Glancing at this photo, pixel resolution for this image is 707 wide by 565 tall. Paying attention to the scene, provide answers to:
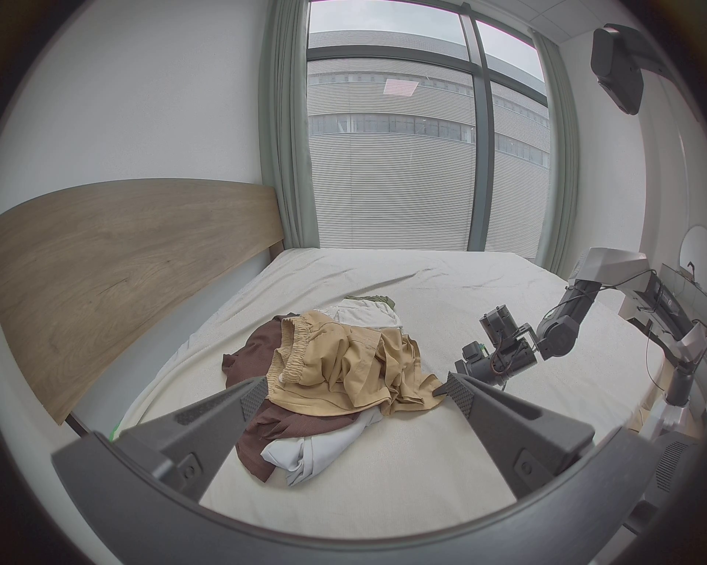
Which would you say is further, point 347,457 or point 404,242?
point 404,242

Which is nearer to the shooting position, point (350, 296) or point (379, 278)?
point (350, 296)

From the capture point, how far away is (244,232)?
2.798ft

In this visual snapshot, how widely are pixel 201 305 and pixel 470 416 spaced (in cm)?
78.7

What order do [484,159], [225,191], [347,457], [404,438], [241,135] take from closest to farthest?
1. [347,457]
2. [404,438]
3. [225,191]
4. [241,135]
5. [484,159]

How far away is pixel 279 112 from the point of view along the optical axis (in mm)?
952

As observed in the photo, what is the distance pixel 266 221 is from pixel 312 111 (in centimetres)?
94.9

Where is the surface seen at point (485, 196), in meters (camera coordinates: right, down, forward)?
(1.049, -0.691, 1.252)

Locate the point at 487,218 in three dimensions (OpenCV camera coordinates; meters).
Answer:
(1.097, -0.527, 1.319)

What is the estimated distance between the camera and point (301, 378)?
287 millimetres

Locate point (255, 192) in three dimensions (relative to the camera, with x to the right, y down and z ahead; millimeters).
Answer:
(-561, -519, 962)

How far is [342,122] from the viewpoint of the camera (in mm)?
1170

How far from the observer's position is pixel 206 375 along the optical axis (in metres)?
0.353

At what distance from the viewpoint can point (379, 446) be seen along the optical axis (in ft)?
0.837

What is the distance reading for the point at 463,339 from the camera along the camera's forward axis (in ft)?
1.604

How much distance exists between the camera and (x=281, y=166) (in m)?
1.120

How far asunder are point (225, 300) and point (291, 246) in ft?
2.490

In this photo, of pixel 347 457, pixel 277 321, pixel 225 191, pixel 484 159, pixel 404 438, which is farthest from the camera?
pixel 484 159

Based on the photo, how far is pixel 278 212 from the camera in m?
1.269

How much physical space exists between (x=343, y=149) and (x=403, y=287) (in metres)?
1.156

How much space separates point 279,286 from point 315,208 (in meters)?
0.739

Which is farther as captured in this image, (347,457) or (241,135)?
(241,135)

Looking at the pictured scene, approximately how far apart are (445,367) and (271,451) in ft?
1.297
